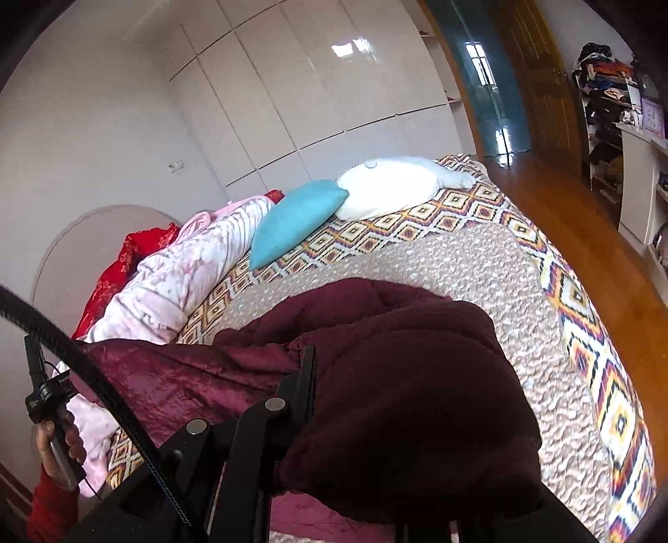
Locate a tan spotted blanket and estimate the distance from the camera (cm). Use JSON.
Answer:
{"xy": [459, 267], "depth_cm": 49.3}

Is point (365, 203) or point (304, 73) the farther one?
point (304, 73)

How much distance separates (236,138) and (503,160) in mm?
2771

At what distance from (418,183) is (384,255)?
0.348 metres

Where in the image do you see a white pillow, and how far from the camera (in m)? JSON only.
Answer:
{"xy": [388, 188], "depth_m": 0.808}

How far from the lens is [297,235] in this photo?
923 millimetres

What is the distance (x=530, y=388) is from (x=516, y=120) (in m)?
3.212

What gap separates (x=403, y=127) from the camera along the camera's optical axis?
1697 mm

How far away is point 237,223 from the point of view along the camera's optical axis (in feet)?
3.699

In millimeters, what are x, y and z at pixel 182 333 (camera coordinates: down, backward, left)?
(168, -816, 544)

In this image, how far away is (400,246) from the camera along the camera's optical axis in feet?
2.120

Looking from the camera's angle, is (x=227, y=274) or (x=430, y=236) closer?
(x=430, y=236)

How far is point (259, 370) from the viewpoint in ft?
0.636

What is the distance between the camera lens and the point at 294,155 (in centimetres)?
194.5

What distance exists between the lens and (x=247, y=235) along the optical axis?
1.139m

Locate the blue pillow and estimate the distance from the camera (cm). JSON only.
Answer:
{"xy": [292, 222], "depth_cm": 90.3}

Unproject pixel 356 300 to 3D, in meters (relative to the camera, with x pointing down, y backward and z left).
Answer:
(0.023, -0.453, -0.045)

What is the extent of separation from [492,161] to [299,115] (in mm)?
2114

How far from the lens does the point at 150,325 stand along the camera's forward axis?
0.741m

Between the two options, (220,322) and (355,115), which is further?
(355,115)

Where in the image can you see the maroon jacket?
(397, 376)
